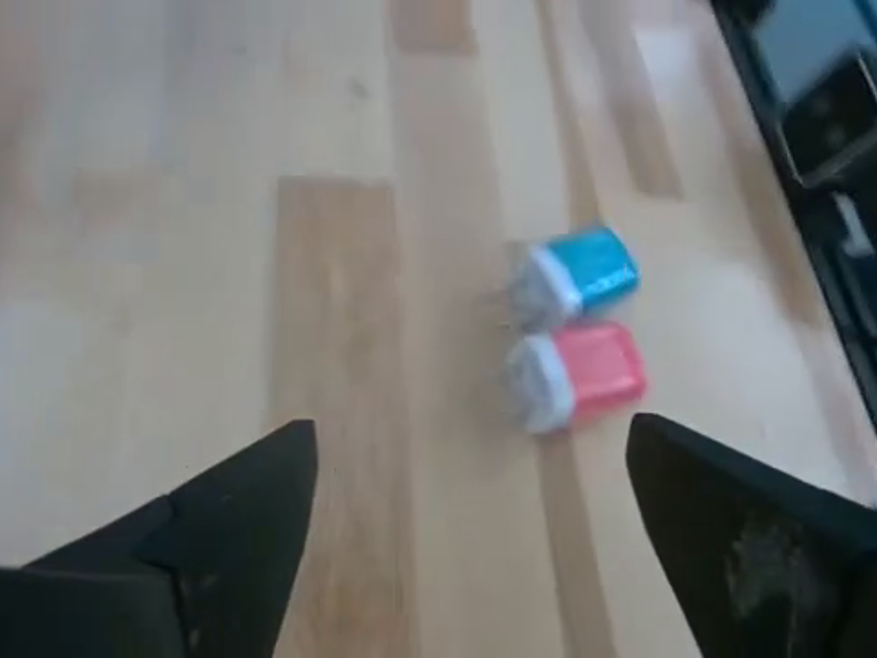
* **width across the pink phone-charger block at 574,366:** 1.2 inches
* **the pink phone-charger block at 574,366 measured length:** 1.6 inches
